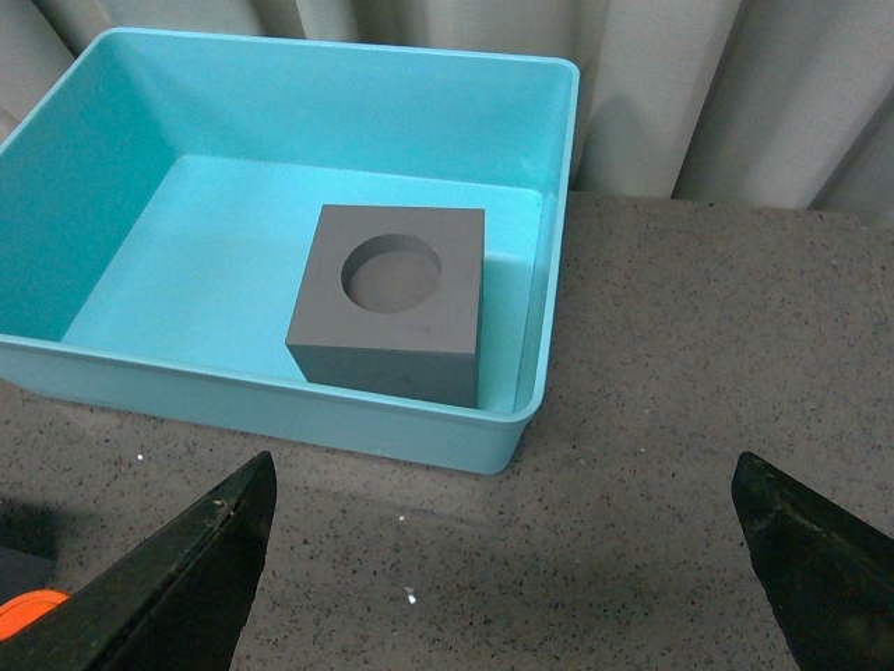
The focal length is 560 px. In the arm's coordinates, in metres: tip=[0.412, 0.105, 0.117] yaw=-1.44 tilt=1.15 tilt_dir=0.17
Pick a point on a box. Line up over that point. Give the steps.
Box: at (172, 174)
Spot straight below the gripper: (495, 634)
Offset right in the picture ≈ -0.243 m
Offset up in the picture ≈ 0.323 m
Picture right, in the arm's axes = (cos(yaw), sin(yaw)) = (cos(-1.44), sin(-1.44)) = (0.130, -0.991)
Picture up, in the arm's axes = (-sin(yaw), cos(yaw)) = (0.991, 0.130)
Move = offset right · picture right + offset up · picture up = -0.243 · (0.130, -0.991) + 0.323 · (0.991, 0.130) = (0.289, 0.283) m
Goal = tip + move = (0.412, 0.105) + (0.289, 0.283) = (0.701, 0.388) m
Length of the move = √(0.289² + 0.283²) = 0.404 m
Lined up before the move (within 0.02 m)? 0.404 ≥ 0.02, so no
